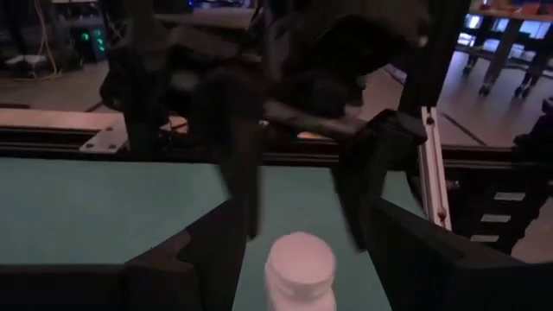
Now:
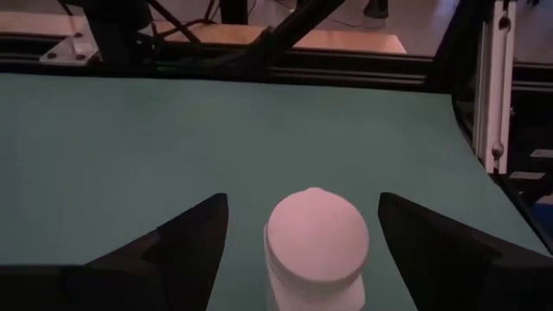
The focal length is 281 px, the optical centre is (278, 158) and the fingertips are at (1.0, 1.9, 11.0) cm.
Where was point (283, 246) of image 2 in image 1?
[279, 262]
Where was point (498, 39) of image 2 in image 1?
[427, 131]
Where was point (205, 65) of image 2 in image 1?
[212, 151]
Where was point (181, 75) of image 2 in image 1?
[192, 160]
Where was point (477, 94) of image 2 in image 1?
[421, 171]
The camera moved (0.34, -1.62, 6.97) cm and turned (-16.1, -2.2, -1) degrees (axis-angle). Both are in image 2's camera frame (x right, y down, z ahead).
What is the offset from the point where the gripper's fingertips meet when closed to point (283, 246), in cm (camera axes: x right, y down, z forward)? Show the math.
In image 1: (279, 262)
Lens distortion: small
Without the rotation = (279, 262) rotated by (16.1, 2.2, 1) degrees = (288, 179)
Disparity in y = 179 - 246 = -67 px
Pixels from centre = 179 - 158 = 21 px
Depth = (focal length × move down - pixels from centre × move ahead) / disparity = (281 × (-1.62) - 21 × 6.97) / (-67) = (-455.22 - 146.37) / (-67) = -601.59 / (-67) = 9.0 cm
Right of the camera = (x - centre x) × depth / focal length = (283 - 278) × 9.0 / 281 = 0.2 cm
Down from the camera = (y - centre y) × depth / focal length = (246 - 158) × 9.0 / 281 = 2.8 cm
Offset = (right, down, depth) - fingertips = (0.2, 2.8, 9.0) - (1.0, 1.9, 11.0) = (-0.8, 0.9, -2.0) cm
Between the fingers? yes
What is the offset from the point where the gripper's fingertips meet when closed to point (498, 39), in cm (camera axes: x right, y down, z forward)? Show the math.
In image 1: (427, 131)
Lens distortion: small
Without the rotation = (427, 131) rotated by (16.1, 2.2, 1) degrees = (454, 48)
Disparity in x = 454 - 498 = -44 px
Pixels from centre = 454 - 278 = 176 px
Depth = (focal length × move right - pixels from centre × move ahead) / disparity = (281 × 0.34 - 176 × 6.97) / (-44) = (95.54 - 1226.72) / (-44) = -1131.18 / (-44) = 25.7 cm
Right of the camera ≈ 20.4 cm
Down from the camera ≈ -11.0 cm
Offset = (right, down, depth) - fingertips = (20.4, -11.0, 25.7) - (1.0, 1.9, 11.0) = (19.4, -12.9, 14.7) cm
Between the fingers? no
